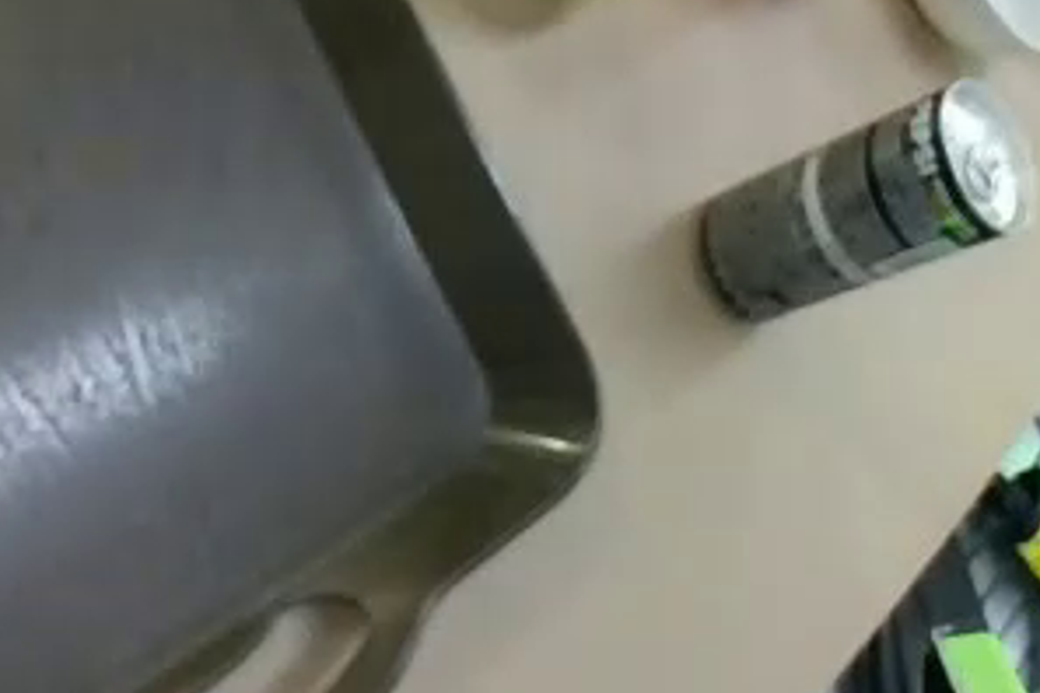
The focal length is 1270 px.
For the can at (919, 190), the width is 4.7 cm.
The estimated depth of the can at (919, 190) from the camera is 38.0 cm.
